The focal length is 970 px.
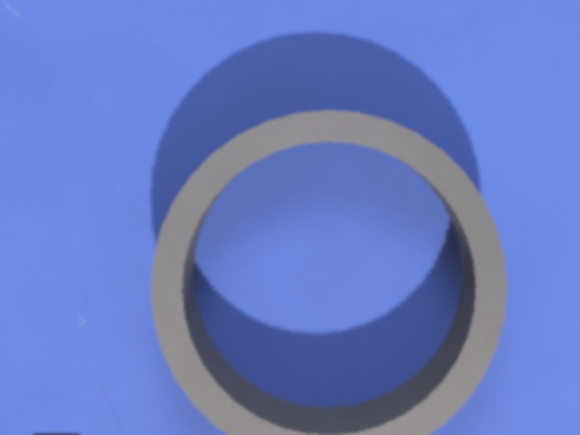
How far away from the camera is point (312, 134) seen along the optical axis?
0.819ft

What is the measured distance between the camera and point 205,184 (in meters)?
0.252

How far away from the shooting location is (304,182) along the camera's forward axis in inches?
10.84

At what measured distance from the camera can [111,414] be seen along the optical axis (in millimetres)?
283

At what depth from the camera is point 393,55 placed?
271 mm

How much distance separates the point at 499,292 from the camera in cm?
25.3

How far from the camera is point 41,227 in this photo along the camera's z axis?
27.8 centimetres

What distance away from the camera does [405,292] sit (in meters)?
0.278
